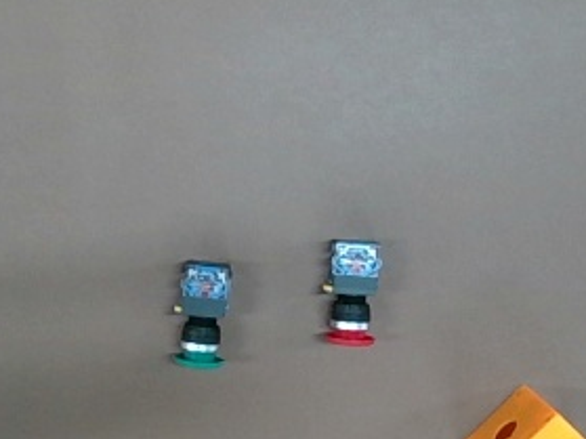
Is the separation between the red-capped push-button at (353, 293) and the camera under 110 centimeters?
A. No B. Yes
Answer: B
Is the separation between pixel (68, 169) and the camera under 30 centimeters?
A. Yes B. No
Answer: B
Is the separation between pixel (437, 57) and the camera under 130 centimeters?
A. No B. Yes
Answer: B
